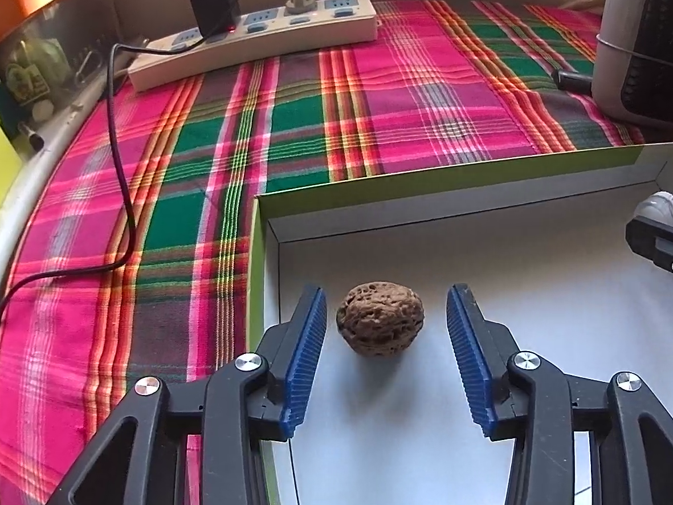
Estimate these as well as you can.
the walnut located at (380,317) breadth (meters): 0.031
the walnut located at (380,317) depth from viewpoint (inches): 4.5
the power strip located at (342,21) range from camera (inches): 11.0
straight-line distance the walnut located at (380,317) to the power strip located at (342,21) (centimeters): 26.2
